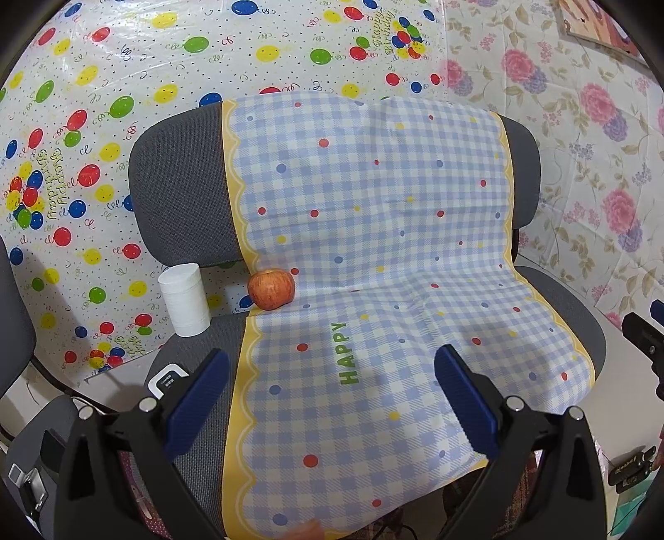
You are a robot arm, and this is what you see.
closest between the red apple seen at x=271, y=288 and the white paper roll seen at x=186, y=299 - The white paper roll.
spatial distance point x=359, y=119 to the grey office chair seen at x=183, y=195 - 30.9 cm.
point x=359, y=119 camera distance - 35.5 cm.
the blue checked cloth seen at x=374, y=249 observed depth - 46.2 cm.
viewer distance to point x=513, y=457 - 4.1 cm.
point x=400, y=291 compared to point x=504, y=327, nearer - Point x=504, y=327.
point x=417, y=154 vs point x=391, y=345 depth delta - 6.6 cm.
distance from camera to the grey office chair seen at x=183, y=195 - 34.5 cm.
